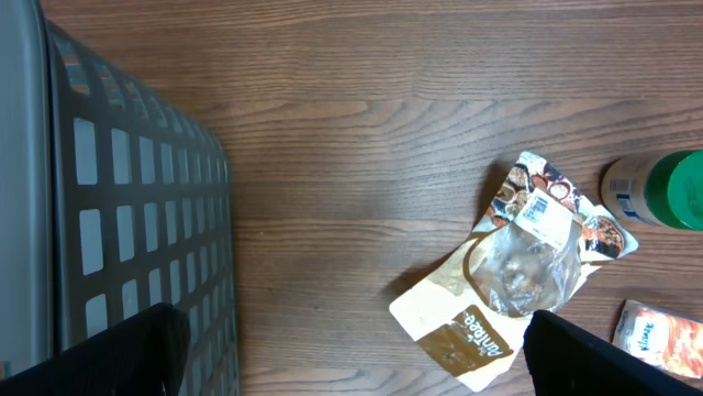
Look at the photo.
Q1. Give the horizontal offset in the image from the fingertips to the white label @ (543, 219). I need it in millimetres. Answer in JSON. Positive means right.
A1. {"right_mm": 171}

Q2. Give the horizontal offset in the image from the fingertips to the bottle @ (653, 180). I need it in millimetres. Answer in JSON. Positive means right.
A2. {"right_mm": 249}

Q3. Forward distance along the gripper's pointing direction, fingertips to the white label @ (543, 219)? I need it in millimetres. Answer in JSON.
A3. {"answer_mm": 208}

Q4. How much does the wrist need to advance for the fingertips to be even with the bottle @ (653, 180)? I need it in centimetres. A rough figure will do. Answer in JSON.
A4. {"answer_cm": 20}

